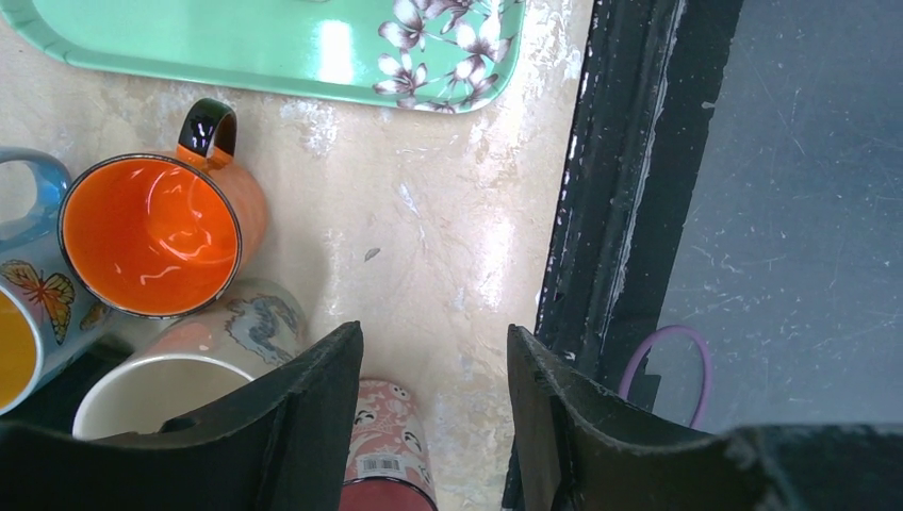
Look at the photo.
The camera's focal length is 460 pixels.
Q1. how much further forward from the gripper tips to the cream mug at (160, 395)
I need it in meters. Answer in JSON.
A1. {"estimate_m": 0.027}

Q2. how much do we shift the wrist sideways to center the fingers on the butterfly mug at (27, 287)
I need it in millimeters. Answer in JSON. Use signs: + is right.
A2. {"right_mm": -196}

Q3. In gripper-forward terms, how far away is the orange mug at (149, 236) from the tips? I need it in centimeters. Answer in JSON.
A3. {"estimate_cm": 12.6}

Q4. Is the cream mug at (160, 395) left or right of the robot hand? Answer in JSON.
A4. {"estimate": "left"}

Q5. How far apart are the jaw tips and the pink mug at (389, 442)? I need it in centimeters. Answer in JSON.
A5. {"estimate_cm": 17.9}

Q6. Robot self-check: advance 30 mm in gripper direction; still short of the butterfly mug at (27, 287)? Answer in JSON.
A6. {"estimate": true}

